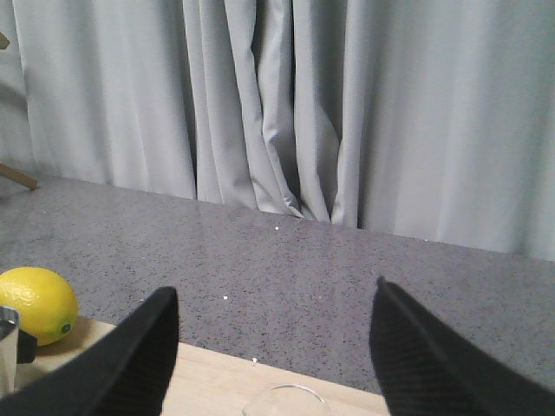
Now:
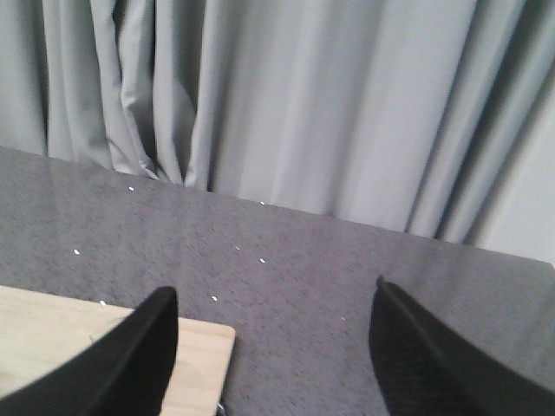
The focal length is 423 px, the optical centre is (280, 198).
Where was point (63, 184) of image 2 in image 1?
[211, 226]
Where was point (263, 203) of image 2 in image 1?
[427, 240]
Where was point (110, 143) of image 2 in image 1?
[254, 182]
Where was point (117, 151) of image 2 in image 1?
[261, 189]
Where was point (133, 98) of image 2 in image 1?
[274, 131]
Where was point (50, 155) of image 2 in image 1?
[199, 199]
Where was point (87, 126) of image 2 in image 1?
[232, 167]
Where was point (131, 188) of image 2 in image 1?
[277, 228]
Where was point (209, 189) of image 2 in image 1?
[359, 226]
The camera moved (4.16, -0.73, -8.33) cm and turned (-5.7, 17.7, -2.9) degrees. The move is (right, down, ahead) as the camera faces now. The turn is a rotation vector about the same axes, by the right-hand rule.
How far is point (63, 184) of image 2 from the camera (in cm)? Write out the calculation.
Same point in image 1: (211, 226)
Lens distortion: small
Corrected for the turn = (211, 226) rotated by (5.7, -17.7, 2.9) degrees = (65, 177)
Shift in y = 177 - 184 = -7 px, too small to triangulate
Depth by eye ≈ 66.6 cm
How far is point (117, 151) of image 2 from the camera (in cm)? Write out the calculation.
Same point in image 1: (261, 189)
Lens distortion: small
Corrected for the turn = (261, 189) rotated by (5.7, -17.7, 2.9) degrees = (125, 140)
Shift in y = 140 - 151 = -11 px
Pixels from centre = 140 - 198 = -58 px
Depth = (focal length × move down - pixels from centre × move ahead) / shift = (423 × (-0.73) - (-58) × (-8.33)) / (-11) = (-308.79 - 483.14) / (-11) = -791.93 / (-11) = 72.0 cm
